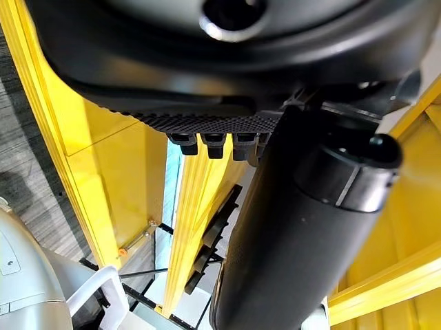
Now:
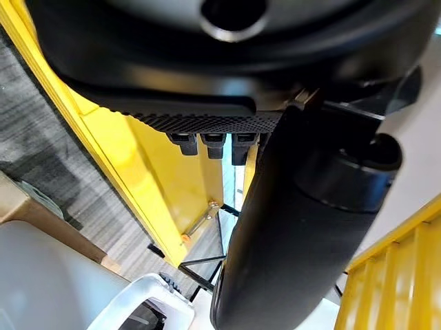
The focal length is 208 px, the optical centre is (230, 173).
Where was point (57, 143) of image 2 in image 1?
[24, 164]
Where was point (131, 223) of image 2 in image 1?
[69, 236]
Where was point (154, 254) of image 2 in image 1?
[85, 267]
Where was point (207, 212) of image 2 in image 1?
[146, 230]
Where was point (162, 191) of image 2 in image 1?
[111, 209]
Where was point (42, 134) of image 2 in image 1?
[14, 156]
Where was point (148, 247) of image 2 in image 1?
[80, 260]
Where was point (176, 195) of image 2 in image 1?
[121, 213]
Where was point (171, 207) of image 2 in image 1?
[115, 223]
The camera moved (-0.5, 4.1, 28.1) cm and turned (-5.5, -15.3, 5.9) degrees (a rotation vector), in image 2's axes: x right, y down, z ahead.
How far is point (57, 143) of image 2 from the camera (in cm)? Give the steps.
In image 1: (24, 164)
Lens distortion: small
With the camera's turn undone = (24, 164) rotated by (5.5, 15.3, -5.9) degrees = (111, 162)
Shift in x = 111 - 57 = 54 px
Pixels from centre = 111 - 230 = -119 px
Depth = (focal length · move right - pixels from centre · move ahead) / shift = (208 · (-0.5) - (-119) · 28.1) / 54 = (-104 - (-3343.9)) / 54 = 3239.9 / 54 = 60.0 cm
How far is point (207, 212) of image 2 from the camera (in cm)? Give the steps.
In image 1: (146, 230)
Lens distortion: small
With the camera's turn undone = (146, 230) rotated by (5.5, 15.3, -5.9) degrees = (211, 211)
Shift in x = 211 - 207 = 4 px, too small to triangulate
Depth by eye ≈ 112.0 cm
